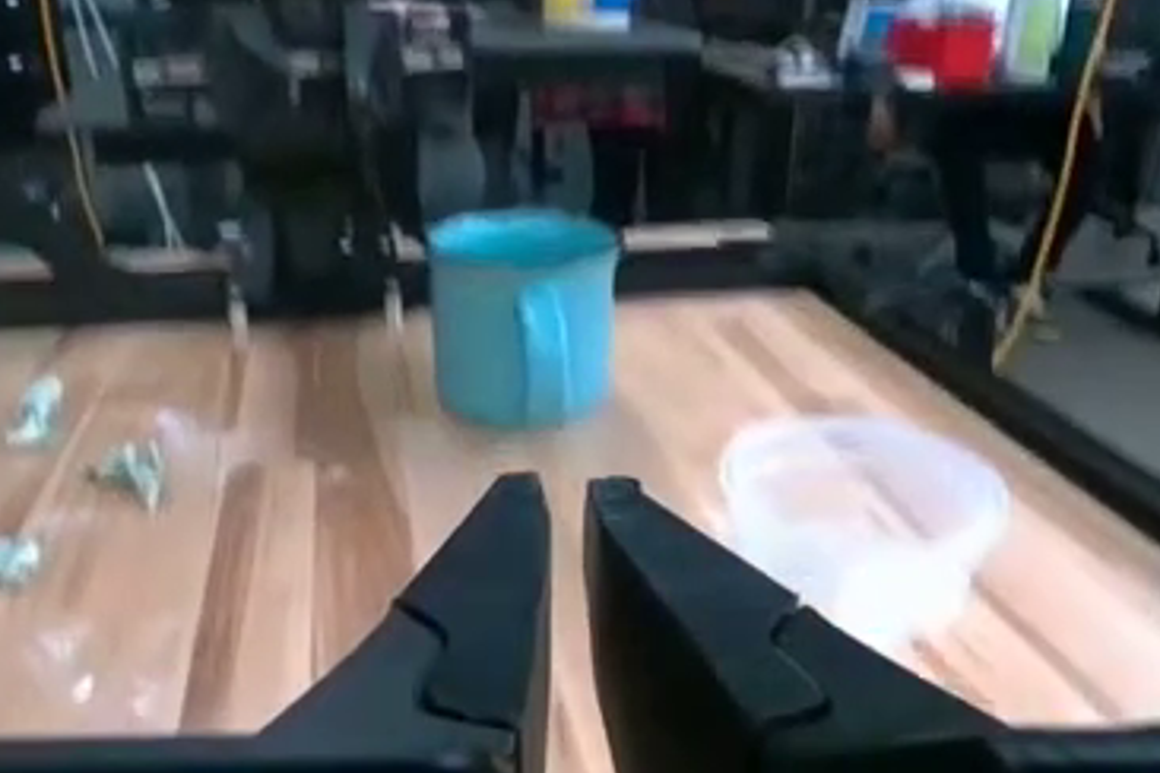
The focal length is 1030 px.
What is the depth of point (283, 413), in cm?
58.4
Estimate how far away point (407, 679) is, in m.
0.064
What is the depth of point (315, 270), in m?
0.733
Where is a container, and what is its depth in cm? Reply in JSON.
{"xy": [866, 505], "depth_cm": 42.7}
